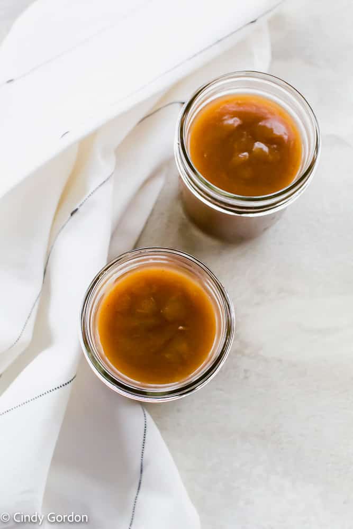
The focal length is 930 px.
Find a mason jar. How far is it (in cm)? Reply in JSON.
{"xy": [223, 202], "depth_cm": 46.4}
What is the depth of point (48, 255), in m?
0.486
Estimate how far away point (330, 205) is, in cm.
52.2
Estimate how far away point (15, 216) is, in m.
0.475
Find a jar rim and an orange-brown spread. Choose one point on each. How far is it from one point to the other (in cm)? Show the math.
Jar rim: at (132, 388), depth ≈ 44.6 cm
Orange-brown spread: at (156, 325), depth ≈ 45.9 cm
Offset across the image ≈ 3.2 cm
Depth offset = 45.9 − 44.6 = 1.3 cm
Distance = √(offset across the image² + depth offset²) = √(3.2² + 1.3²) = 3.5 cm
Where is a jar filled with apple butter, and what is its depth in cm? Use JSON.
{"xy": [244, 152], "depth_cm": 47.1}
